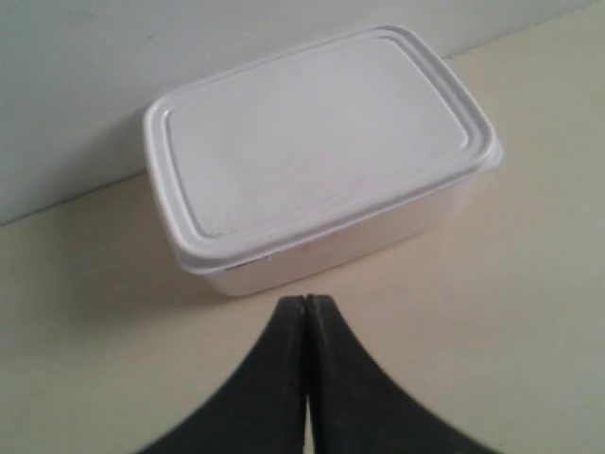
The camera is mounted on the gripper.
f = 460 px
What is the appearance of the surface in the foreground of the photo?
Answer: A plain, beige or tan surface
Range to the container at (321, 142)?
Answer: Roughly 25.6 centimeters.
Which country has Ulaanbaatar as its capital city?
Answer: Ulaanbaatar is the capital city of Mongolia.
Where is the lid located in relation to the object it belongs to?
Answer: On top of the container
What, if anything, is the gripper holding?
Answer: The gripper does not appear to be holding anything.
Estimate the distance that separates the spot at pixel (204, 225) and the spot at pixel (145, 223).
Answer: Roughly 9.7 centimeters.
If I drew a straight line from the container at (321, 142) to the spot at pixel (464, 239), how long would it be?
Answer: Roughly 10.9 centimeters.
